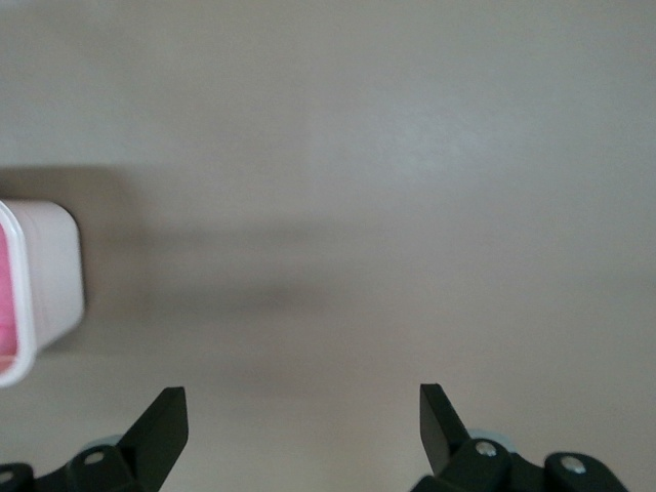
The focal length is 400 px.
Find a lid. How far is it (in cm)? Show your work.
Position in the image: (16, 320)
Edge pixels: (17, 221), (17, 380)
Span in pixels = 380 - 221 = 159 px
True span ≈ 19.1 cm
Depth = focal length · true span / span in pixels = 400 · 19.1 / 159 = 48.1 cm
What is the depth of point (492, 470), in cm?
9.5
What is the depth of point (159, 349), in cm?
61.0
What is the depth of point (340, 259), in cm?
56.7
